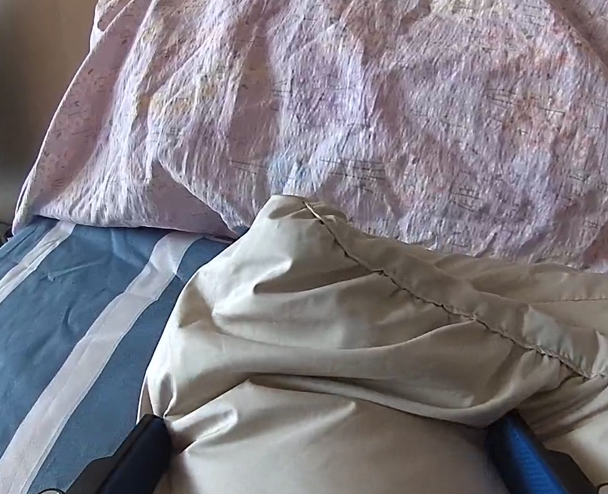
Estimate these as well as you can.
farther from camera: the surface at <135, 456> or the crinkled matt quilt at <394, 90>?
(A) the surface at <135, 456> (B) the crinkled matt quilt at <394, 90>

B

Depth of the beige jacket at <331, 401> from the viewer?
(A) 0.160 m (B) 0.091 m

B

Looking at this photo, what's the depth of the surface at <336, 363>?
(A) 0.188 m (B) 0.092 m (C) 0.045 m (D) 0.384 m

B

